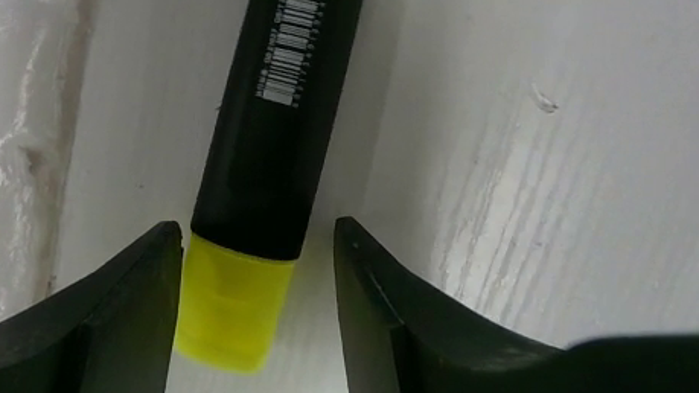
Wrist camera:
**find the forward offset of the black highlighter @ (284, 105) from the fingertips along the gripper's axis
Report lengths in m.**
0.013m

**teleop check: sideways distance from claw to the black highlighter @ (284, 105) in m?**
Right 0.006m

